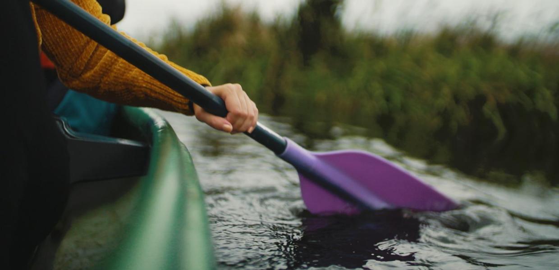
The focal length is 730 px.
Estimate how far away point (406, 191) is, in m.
1.21
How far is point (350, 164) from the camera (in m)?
1.20
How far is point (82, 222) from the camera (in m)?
0.81
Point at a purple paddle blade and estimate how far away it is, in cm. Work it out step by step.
Location: (359, 183)
Opposite edges: (280, 156), (456, 204)
Size in the image = √((456 − 280)² + (204 − 156)²) = 182 px
Physical size ≈ 30.0 cm
Depth = focal length × physical size / size in the image = 730 × 30.0 / 182 = 120.3 cm
